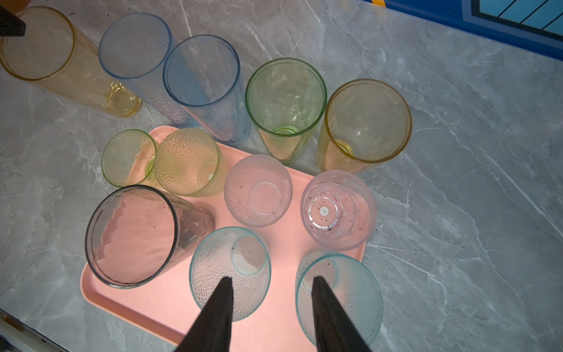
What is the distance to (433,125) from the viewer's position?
13.60 inches

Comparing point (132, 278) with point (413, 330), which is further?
point (413, 330)

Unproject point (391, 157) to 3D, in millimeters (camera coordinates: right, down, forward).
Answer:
(102, -17, 192)

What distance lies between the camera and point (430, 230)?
12.32 inches

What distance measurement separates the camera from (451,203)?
32.0cm

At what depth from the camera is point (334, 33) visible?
1.257ft

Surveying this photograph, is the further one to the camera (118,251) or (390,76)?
(390,76)

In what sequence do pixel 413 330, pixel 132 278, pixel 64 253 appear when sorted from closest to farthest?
pixel 132 278 < pixel 413 330 < pixel 64 253

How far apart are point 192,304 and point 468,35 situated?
0.638 meters

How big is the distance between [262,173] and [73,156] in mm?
359

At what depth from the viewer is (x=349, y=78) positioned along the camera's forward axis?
36.4cm

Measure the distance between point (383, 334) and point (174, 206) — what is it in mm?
317

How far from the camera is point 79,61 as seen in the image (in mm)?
223

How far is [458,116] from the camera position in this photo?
1.142 ft

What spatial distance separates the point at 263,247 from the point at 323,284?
0.117 metres

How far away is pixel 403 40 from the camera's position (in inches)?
14.90

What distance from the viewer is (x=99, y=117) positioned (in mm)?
354

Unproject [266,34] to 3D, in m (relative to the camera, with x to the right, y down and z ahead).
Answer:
(-0.029, -0.254, 0.385)

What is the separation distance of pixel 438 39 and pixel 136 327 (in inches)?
26.59

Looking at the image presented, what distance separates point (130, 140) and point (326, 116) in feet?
0.857

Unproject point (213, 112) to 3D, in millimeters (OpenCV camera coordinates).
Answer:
(-73, -64, 215)

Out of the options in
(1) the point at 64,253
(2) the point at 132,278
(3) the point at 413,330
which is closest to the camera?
(2) the point at 132,278
